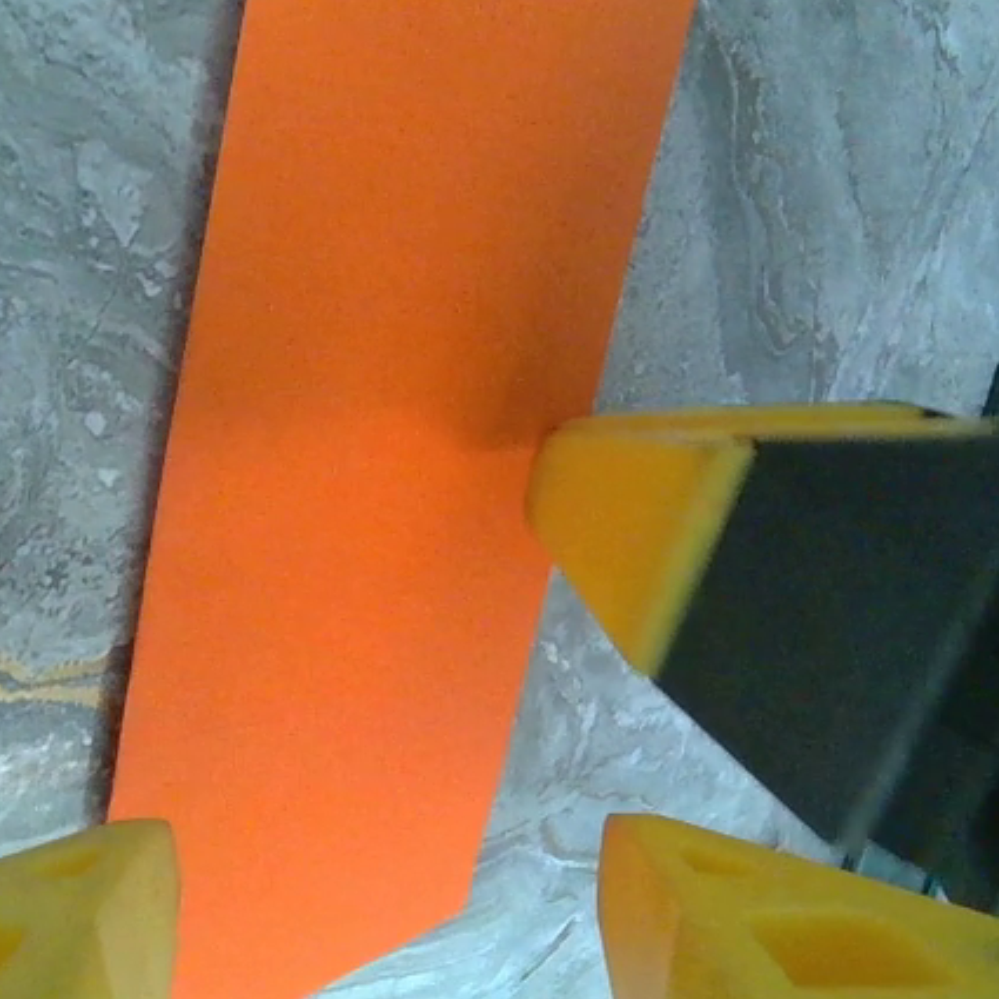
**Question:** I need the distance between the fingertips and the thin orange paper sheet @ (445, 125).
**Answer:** 0.100 metres.

